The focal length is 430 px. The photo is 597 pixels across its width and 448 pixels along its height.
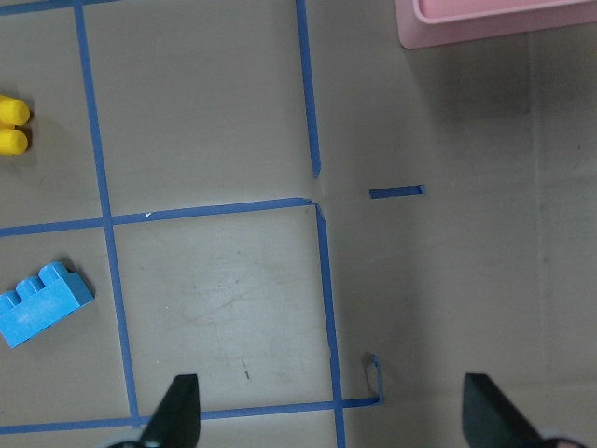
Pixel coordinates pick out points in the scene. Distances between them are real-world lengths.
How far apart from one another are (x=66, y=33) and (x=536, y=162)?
53.2cm

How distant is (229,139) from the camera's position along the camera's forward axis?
47.8cm

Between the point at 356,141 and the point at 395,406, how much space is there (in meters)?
0.307

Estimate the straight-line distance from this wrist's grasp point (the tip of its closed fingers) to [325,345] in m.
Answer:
0.347

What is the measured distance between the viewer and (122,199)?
1.598 feet

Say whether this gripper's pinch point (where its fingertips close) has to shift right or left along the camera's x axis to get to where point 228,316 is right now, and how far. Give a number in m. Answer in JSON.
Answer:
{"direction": "left", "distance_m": 0.096}

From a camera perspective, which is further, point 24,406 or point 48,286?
point 24,406

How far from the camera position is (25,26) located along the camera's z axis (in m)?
0.471

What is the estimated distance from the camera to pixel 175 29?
468mm

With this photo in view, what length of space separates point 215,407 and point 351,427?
0.161m

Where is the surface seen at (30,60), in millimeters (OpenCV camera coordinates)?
(-298, -182, 474)

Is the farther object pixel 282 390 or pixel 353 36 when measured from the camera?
pixel 282 390

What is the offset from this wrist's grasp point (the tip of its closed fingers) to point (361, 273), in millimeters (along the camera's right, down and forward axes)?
(56, -3, 328)

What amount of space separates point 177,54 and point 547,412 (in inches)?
22.85

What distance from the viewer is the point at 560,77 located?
46.2cm

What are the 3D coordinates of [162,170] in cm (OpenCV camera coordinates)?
(-15.4, -6.2, 48.3)

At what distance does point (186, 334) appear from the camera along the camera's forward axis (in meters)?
0.500

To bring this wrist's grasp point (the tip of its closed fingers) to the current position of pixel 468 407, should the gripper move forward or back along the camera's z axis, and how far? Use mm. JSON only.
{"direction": "back", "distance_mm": 19}

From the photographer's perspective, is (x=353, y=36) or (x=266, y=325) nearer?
(x=353, y=36)

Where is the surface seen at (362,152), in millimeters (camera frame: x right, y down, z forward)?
(68, -80, 475)

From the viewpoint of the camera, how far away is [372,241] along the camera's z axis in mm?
484

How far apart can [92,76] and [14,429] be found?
42.9 cm

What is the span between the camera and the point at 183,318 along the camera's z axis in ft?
1.635

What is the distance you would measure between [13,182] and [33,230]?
0.189ft

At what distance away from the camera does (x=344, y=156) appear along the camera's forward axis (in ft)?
1.562
